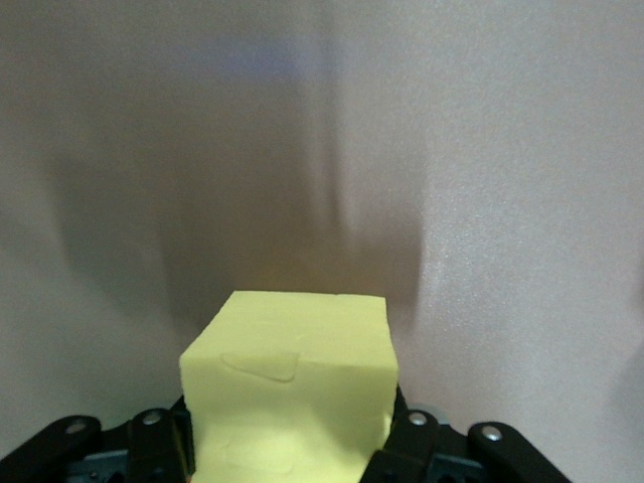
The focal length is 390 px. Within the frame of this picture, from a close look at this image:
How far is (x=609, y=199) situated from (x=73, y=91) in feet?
0.67

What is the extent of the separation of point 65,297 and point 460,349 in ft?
0.57

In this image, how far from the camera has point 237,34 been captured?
135mm

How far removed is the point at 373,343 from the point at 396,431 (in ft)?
0.08

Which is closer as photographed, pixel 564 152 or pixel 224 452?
pixel 224 452

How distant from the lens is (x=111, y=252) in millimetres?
163

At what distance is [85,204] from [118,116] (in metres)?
0.04

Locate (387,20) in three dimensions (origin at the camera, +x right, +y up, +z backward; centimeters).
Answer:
(2.1, 7.6, -13.1)

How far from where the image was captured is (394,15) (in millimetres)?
130

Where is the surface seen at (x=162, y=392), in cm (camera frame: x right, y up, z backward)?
(-7.7, -7.0, -18.3)

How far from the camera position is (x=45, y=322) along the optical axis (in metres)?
0.18

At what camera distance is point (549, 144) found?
0.14 m

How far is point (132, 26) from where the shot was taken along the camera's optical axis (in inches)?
5.38

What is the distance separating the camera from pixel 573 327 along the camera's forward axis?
159mm

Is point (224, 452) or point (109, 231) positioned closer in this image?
point (224, 452)

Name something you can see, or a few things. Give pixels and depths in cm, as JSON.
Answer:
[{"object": "yellow block", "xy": [291, 387], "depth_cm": 10.7}]

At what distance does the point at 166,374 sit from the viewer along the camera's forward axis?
0.18 m
